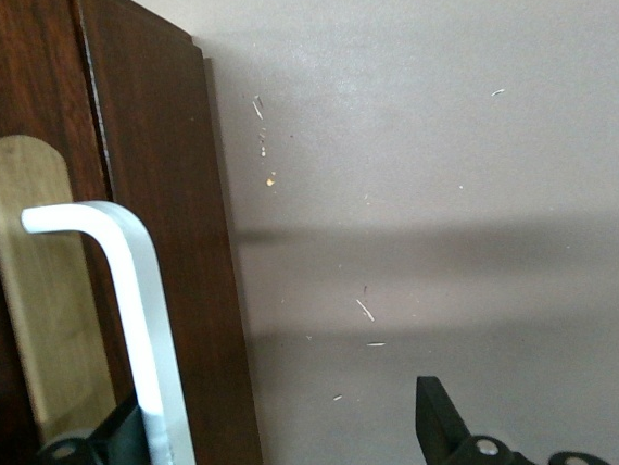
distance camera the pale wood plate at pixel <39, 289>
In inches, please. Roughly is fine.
5 inches
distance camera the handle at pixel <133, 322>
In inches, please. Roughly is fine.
5 inches
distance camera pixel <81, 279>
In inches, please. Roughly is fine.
6 inches
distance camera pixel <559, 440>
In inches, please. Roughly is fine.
10 inches
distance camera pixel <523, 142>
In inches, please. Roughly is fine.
9 inches
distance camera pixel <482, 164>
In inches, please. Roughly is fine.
9 inches
